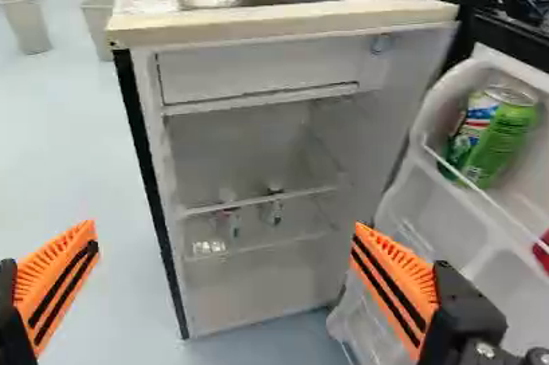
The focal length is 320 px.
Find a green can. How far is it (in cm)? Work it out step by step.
Position in the image: (501, 114)
Opposite edges: (464, 176), (514, 88)
Size in the image = sqrt((514 - 464)^2 + (176 - 88)^2) = 101 px
True size: about 10.8 cm
Distance from the camera = focal length * true size / size in the image = 320 * 10.8 / 101 = 34.2 cm
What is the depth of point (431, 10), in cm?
40.2
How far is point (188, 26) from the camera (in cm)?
34.9
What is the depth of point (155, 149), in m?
0.437
